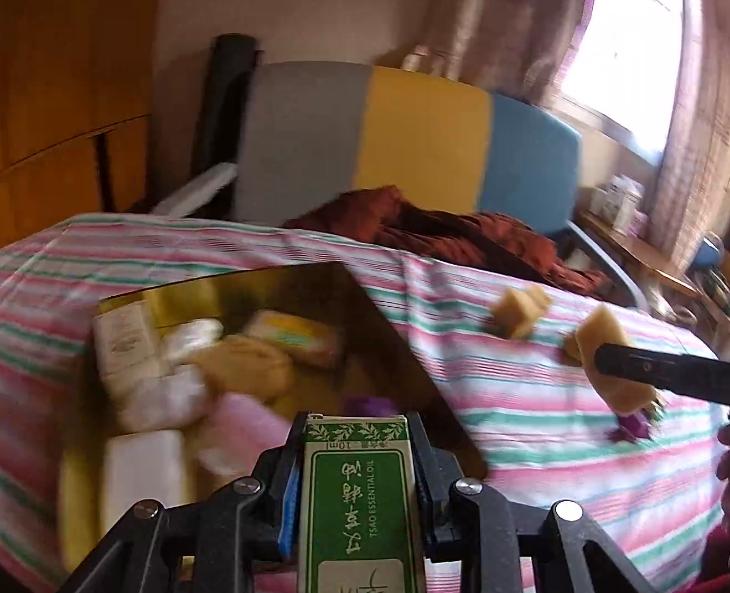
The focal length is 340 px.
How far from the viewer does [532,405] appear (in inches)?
12.28

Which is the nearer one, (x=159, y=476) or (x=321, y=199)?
(x=159, y=476)

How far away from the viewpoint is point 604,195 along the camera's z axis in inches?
46.99

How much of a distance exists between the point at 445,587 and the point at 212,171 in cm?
104.8

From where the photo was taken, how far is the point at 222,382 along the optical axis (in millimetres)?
237

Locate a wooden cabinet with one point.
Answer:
[4,138]

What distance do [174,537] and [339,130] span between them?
1036mm

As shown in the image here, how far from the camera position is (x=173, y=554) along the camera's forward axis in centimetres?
5.3

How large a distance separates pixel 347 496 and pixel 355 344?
0.884 feet

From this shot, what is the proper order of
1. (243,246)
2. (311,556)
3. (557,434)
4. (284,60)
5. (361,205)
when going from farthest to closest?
(284,60) > (361,205) > (243,246) > (557,434) > (311,556)

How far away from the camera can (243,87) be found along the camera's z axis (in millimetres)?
936

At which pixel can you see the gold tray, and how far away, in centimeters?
(402, 354), 28.6 centimeters

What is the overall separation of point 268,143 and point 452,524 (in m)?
1.072

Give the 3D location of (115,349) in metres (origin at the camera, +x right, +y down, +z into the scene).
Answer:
(-0.205, 0.038, 0.223)

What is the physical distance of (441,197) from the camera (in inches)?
39.50

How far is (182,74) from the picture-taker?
998 millimetres

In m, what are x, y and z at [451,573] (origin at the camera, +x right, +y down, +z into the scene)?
(0.060, 0.182, 0.166)

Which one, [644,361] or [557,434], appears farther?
[557,434]

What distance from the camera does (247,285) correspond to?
35.0 cm
